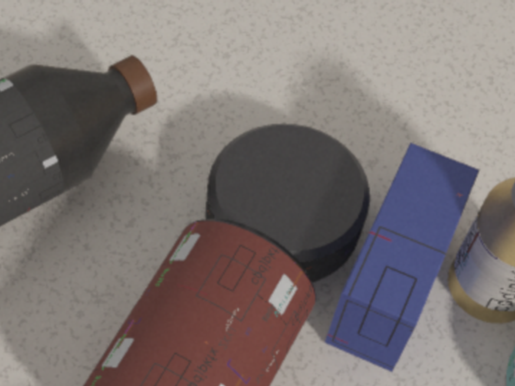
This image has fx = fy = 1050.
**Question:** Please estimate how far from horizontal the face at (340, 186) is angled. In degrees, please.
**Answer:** 0

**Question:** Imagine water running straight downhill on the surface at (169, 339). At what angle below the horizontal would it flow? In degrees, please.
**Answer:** 12

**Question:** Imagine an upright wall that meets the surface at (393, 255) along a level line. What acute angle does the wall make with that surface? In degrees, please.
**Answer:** 90

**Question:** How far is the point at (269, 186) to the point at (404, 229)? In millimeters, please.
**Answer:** 76

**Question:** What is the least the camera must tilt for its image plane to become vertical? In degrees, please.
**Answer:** 57

